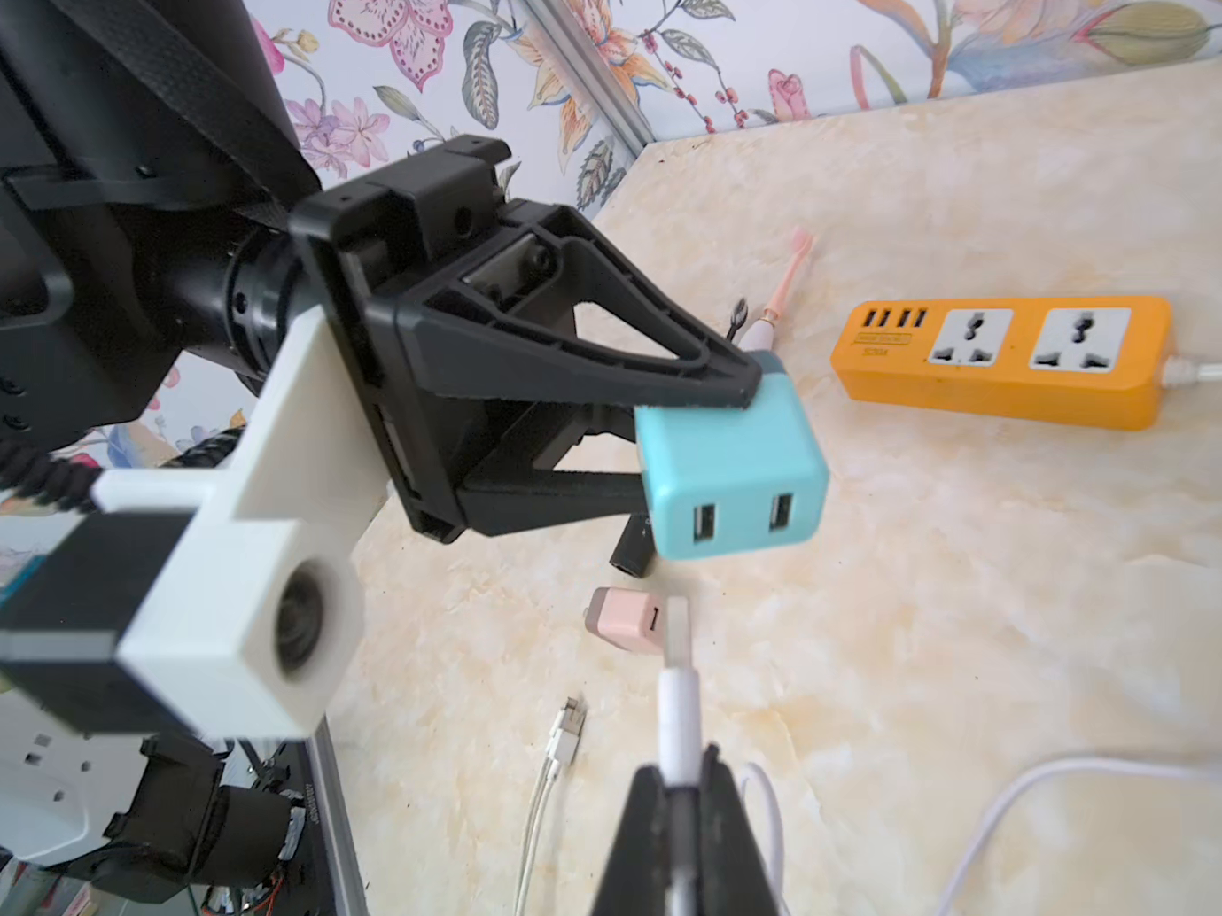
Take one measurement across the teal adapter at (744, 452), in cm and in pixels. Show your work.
Physical size ≈ 3.9 cm
Edges: (643, 473), (815, 439)
Size in pixels = sqrt((815 - 643)^2 + (473 - 439)^2) = 175 px
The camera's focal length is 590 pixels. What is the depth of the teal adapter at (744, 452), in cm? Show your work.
Depth = focal length * physical size / size in pixels = 590 * 3.9 / 175 = 13.1 cm
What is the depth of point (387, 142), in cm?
67.8
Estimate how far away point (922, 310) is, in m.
0.337
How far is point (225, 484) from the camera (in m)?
0.110
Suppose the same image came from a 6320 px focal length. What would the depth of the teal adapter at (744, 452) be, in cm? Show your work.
Depth = focal length * physical size / size in pixels = 6320 * 3.9 / 175 = 140.8 cm
